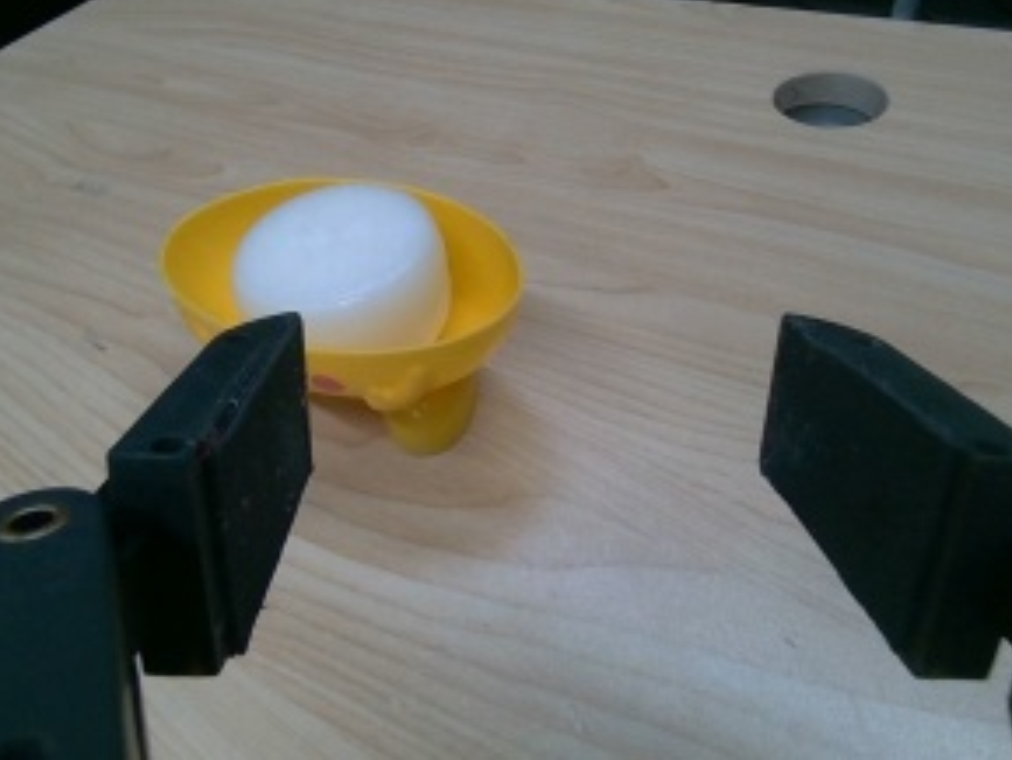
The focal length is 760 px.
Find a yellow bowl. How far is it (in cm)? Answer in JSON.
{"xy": [411, 383], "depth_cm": 21.3}
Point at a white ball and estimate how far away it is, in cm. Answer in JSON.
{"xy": [337, 260], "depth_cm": 22.0}
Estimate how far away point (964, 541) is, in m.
0.07
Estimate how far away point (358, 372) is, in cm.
21.1
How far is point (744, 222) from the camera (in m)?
0.30
